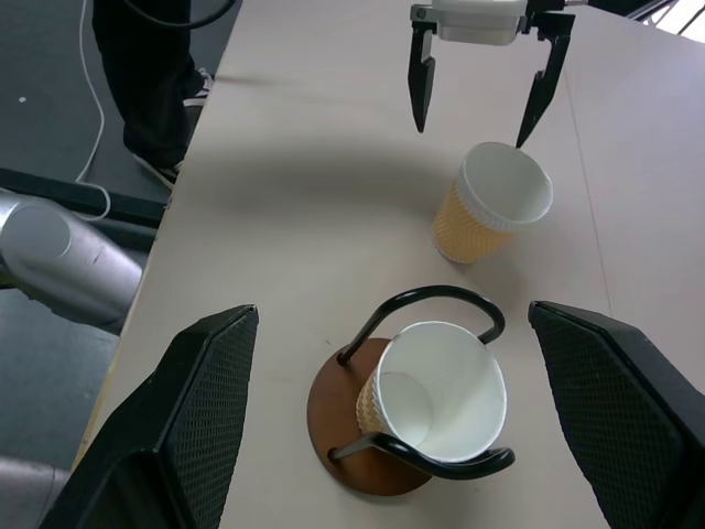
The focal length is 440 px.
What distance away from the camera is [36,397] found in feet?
3.04

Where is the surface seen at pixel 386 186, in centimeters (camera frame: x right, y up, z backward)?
(3.7, 7.2, -40.8)

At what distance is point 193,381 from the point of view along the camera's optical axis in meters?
0.07

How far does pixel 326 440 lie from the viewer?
286mm

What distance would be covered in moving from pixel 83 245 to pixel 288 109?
0.24 meters

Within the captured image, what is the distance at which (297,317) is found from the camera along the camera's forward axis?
0.33 metres

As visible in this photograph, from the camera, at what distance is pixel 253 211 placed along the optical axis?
365mm

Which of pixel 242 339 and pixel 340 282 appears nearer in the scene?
pixel 242 339

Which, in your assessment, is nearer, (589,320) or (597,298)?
(589,320)

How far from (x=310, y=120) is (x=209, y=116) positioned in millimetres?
94

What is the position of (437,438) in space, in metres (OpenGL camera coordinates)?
(0.059, -0.113, -0.281)

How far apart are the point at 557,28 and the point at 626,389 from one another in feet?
0.93

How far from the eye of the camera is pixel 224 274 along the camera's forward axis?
0.33 meters

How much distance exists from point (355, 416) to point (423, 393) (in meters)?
0.05

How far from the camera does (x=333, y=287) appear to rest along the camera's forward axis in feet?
1.13

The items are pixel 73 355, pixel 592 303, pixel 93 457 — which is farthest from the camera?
pixel 73 355

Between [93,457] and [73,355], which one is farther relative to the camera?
[73,355]

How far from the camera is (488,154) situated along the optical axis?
1.143 ft

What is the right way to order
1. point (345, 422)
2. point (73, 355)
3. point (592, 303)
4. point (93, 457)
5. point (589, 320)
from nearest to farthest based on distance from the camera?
1. point (93, 457)
2. point (589, 320)
3. point (345, 422)
4. point (592, 303)
5. point (73, 355)

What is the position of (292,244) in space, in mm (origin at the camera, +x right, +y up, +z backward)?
(-44, 16, -356)

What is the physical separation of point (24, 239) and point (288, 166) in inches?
9.16

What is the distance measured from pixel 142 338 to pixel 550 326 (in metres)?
0.28

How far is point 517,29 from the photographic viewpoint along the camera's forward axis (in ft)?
0.90
